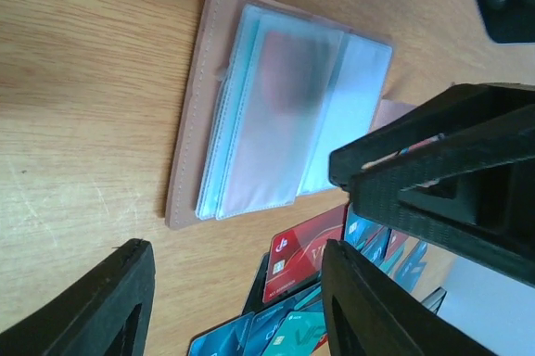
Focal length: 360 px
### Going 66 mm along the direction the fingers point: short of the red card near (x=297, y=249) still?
yes

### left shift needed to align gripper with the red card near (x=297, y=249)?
no

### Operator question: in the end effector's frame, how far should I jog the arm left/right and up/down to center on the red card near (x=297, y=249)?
right by 41 mm, then down by 115 mm

